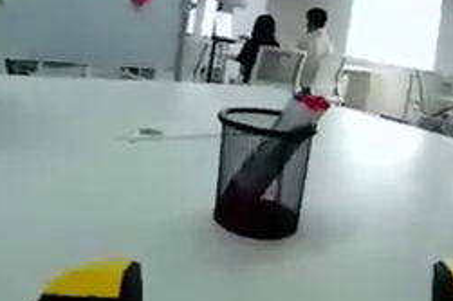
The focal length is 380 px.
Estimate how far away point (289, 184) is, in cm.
31.7
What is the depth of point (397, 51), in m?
4.905
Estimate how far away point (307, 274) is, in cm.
27.1
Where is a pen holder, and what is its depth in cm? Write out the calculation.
Position in the image: (262, 168)
Opposite edges: (219, 171), (306, 176)
Size in the image = √((306 - 219)² + (176 - 171)²) = 87 px
Physical size ≈ 7.4 cm
Depth = focal length · physical size / size in the image = 380 · 7.4 / 87 = 32.3 cm
